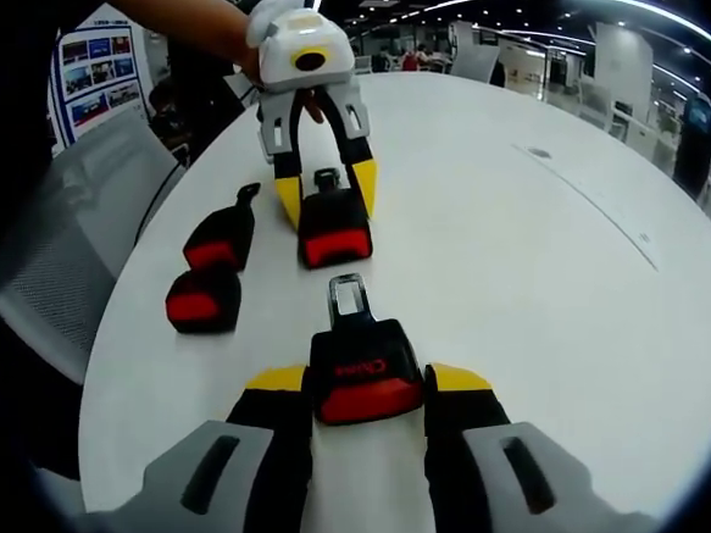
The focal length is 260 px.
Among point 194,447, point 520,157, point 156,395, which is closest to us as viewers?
point 194,447

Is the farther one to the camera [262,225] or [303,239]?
[262,225]

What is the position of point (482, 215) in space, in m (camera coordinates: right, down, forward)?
(0.117, -0.047, 0.215)

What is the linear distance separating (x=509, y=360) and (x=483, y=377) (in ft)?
0.065

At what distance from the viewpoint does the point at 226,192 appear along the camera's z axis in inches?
12.10

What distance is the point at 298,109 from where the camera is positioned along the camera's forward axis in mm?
202

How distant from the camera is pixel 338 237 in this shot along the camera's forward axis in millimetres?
173

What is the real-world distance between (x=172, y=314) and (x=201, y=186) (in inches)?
11.27

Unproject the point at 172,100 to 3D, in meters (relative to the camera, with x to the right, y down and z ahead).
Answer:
(-1.069, -0.944, 0.972)

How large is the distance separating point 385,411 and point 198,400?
0.368ft

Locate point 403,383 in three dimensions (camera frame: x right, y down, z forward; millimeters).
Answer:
(20, 49, 99)

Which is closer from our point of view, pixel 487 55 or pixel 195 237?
pixel 195 237

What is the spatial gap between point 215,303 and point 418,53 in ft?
18.345

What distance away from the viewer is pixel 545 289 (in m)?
0.150

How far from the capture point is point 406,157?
31.7 cm

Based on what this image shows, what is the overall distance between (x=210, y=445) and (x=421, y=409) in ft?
0.320

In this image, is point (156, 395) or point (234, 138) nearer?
point (156, 395)

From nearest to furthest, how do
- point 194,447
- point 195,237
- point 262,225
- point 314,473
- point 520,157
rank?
point 194,447
point 314,473
point 195,237
point 262,225
point 520,157

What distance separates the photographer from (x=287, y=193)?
20.1cm

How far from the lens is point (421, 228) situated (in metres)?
0.209

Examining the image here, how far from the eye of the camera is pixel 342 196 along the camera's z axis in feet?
0.664

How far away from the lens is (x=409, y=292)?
0.166 meters

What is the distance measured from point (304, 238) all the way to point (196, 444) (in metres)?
0.144
